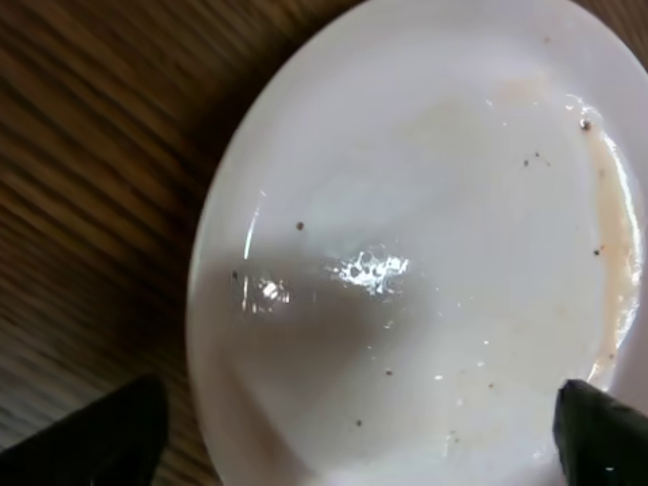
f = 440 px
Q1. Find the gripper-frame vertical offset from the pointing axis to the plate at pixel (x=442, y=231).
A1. 1.4 cm up

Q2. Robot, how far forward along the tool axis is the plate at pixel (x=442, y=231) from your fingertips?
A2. 5.8 cm

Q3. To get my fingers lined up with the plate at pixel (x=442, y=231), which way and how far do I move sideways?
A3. 2.6 cm right

